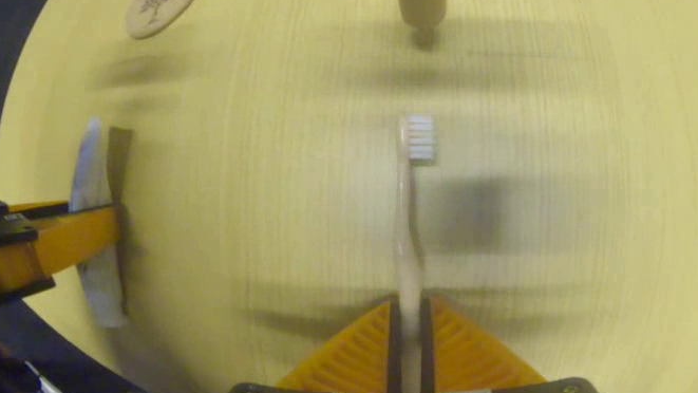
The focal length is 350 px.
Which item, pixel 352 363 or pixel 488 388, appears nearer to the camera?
pixel 488 388

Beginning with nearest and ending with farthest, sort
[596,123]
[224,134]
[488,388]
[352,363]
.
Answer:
[488,388] → [352,363] → [596,123] → [224,134]

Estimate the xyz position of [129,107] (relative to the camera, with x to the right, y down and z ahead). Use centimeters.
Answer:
(-17.8, -7.0, 21.8)

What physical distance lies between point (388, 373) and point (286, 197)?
11.5 centimetres

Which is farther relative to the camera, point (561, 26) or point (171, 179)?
point (171, 179)

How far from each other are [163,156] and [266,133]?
0.281 ft

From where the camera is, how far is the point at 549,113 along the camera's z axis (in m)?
0.141

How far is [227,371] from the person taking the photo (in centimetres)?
19.5

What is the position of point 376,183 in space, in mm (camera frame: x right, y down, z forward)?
(13, -7, 167)

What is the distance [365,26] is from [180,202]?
16.6 cm

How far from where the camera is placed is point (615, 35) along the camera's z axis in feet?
0.414

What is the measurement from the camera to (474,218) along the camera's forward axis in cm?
15.3

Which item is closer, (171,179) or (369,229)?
(369,229)

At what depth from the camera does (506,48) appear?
0.147 m

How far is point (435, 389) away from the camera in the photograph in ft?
0.275

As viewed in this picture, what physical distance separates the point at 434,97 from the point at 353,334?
0.424 feet

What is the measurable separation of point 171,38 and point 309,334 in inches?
9.83

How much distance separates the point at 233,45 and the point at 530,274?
0.230m

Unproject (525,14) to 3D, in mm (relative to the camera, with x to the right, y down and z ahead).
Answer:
(94, -113, 142)

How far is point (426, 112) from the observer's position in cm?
15.9

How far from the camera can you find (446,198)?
0.515 ft

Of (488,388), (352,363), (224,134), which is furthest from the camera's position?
(224,134)

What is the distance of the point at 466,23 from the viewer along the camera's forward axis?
152 mm
